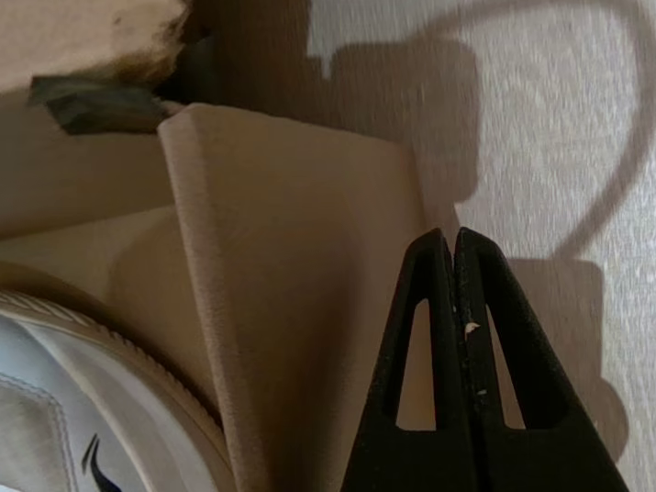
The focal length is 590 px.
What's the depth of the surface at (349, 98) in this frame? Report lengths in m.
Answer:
0.181 meters
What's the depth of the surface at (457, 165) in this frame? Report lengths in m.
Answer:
0.170 meters
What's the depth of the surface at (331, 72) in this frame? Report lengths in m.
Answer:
0.181 meters
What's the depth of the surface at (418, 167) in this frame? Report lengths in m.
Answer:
0.175 meters
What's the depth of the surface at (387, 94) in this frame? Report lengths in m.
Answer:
0.175 meters
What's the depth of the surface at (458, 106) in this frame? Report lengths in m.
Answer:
0.167 meters
